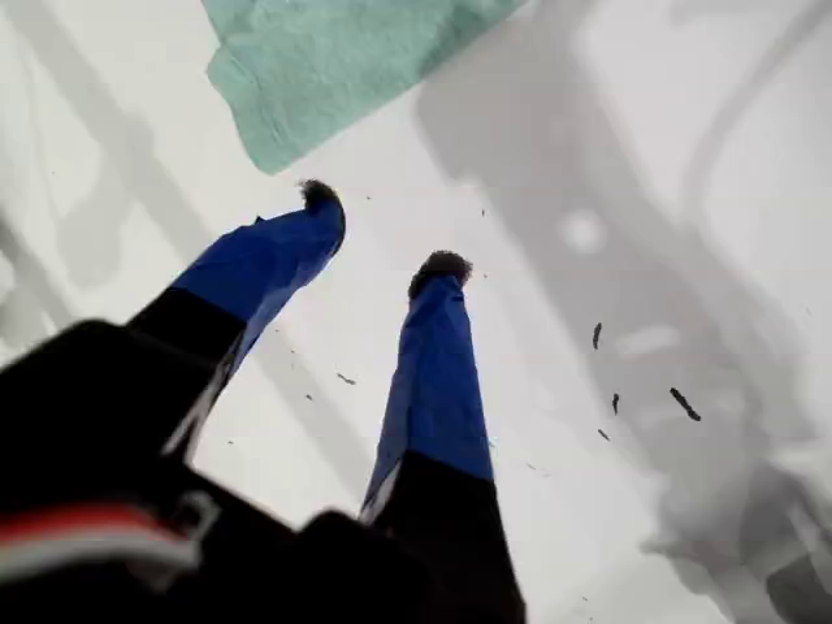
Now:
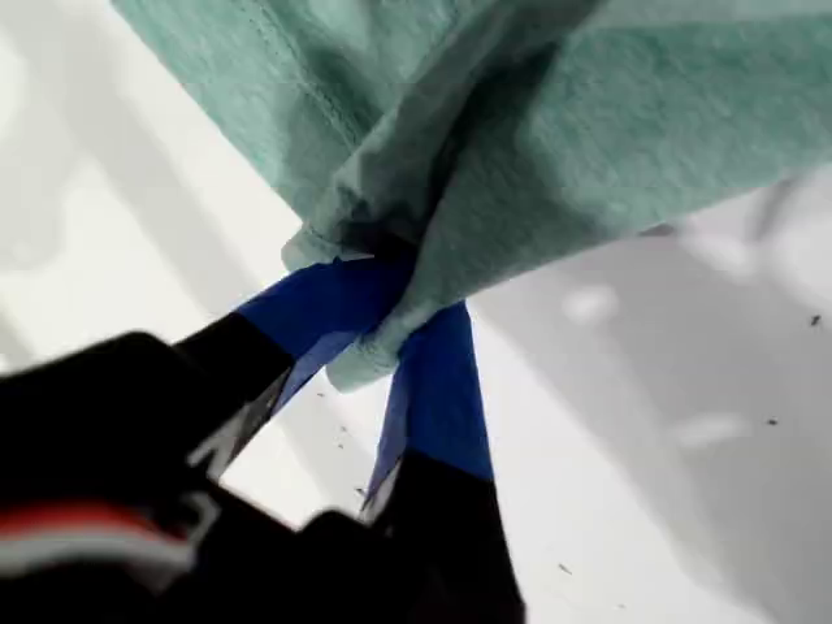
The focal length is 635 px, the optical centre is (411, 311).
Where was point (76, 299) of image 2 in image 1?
[127, 301]
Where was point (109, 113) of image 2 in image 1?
[153, 158]
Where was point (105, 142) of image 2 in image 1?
[150, 177]
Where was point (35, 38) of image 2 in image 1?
[112, 120]
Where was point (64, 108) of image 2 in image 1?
[127, 160]
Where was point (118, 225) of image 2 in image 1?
[157, 233]
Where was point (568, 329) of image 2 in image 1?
[404, 235]
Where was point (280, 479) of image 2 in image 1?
[266, 417]
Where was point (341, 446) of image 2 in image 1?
[301, 370]
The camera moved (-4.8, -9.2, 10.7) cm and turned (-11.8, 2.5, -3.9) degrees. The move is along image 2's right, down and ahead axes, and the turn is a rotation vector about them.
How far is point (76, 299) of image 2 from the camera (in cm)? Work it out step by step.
Match in image 1: (127, 301)
Lens distortion: small
With the camera's turn undone = (127, 301) rotated by (11.8, -2.5, 3.9) degrees = (90, 145)
Parallax in y = 145 - 299 = -154 px
Pixels from centre = 145 - 311 = -166 px
Depth = (focal length · move down - pixels from centre · move ahead) / parallax = (635 · (-9.2) - (-166) · 10.7) / (-154) = (-5842 - (-1776.2)) / (-154) = -4065.8 / (-154) = 26.4 cm
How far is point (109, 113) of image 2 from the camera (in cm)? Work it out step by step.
Match in image 1: (153, 158)
Lens distortion: small
With the camera's turn undone = (153, 158) rotated by (11.8, -2.5, 3.9) degrees = (115, -15)
Parallax in y = -15 - 113 = -128 px
Pixels from centre = -15 - 311 = -326 px
Depth = (focal length · move down - pixels from centre · move ahead) / parallax = (635 · (-9.2) - (-326) · 10.7) / (-128) = (-5842 - (-3488.2)) / (-128) = -2353.8 / (-128) = 18.4 cm
